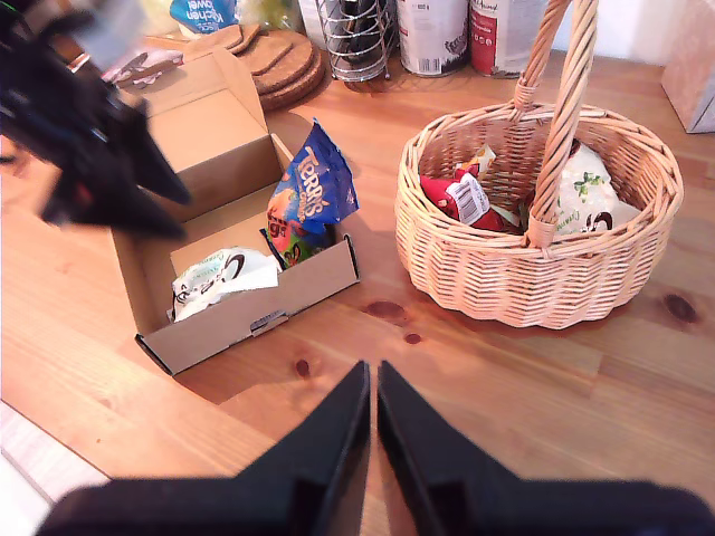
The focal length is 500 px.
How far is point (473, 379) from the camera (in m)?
0.424
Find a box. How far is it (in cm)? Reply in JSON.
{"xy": [207, 123], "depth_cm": 61.9}
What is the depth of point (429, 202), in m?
0.397
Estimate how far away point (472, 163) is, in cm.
46.8
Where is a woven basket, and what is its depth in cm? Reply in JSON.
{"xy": [537, 278], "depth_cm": 36.9}
